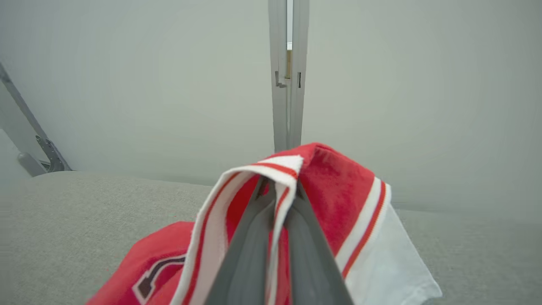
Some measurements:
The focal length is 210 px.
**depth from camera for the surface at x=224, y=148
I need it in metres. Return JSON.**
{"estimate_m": 0.630}

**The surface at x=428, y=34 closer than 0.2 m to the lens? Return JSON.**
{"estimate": false}

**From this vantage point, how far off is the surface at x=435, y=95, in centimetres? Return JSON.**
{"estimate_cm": 42.9}

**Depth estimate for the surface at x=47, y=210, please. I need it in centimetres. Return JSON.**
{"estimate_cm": 33.4}

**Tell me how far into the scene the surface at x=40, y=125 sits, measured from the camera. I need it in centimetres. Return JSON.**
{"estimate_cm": 78.7}

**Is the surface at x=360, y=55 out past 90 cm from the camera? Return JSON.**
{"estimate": false}

